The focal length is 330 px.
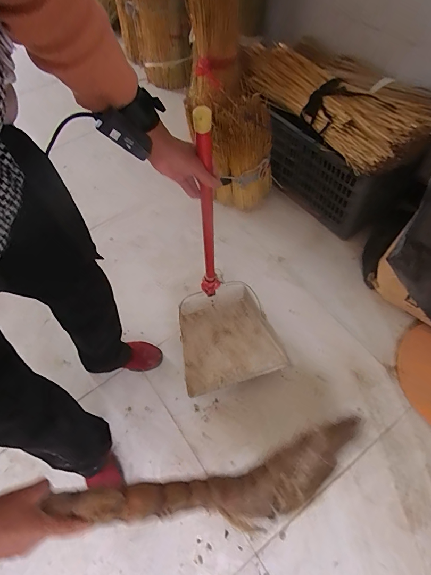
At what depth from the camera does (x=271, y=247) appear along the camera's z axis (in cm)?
118.5

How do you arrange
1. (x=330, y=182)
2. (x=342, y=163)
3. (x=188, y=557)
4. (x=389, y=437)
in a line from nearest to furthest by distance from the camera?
(x=188, y=557) < (x=389, y=437) < (x=342, y=163) < (x=330, y=182)

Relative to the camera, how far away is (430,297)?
0.635m

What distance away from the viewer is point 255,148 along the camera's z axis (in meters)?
1.049

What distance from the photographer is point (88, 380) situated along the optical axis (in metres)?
0.987

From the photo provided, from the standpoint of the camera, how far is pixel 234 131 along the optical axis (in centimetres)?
99.9

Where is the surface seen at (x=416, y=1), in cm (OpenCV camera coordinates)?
(47.8, -67.9, 79.1)

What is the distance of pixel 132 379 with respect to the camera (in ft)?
3.240

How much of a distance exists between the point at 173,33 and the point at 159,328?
4.002ft

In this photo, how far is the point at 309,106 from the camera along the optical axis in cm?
96.7

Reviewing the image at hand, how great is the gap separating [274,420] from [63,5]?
0.923 meters

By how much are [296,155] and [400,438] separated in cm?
89.1

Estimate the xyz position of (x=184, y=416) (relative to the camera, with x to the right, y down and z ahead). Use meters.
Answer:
(-0.087, 0.359, 0.931)

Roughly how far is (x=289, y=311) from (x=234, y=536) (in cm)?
61.4

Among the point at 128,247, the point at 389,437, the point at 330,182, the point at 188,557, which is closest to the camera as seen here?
the point at 188,557

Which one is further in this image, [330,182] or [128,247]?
[128,247]

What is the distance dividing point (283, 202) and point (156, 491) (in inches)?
40.93

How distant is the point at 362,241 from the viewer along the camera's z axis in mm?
1139

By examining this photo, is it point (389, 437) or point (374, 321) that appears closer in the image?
point (389, 437)

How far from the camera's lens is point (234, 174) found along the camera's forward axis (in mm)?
1113

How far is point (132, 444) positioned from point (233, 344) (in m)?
0.385

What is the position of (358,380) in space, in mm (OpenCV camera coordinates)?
(406, 265, 947)

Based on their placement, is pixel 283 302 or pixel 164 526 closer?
pixel 164 526
